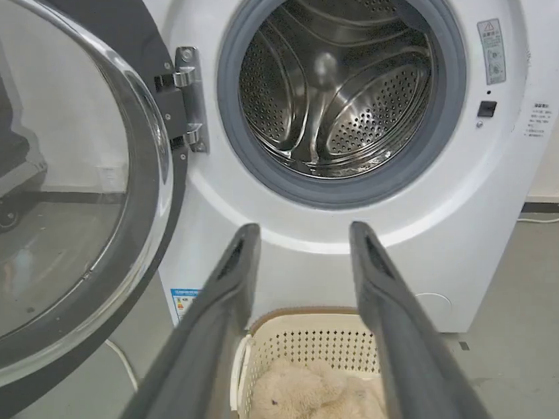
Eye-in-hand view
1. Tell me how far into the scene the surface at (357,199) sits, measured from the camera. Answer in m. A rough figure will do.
Looks like 0.53 meters.
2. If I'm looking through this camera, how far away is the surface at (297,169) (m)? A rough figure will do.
Approximately 0.55 meters.
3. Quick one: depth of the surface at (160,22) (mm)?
Somewhere near 412 millimeters.
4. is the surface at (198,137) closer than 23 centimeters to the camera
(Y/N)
N
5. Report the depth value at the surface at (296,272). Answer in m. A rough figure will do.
Somewhere near 0.59 meters.
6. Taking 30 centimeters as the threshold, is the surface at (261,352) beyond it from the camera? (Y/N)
Y
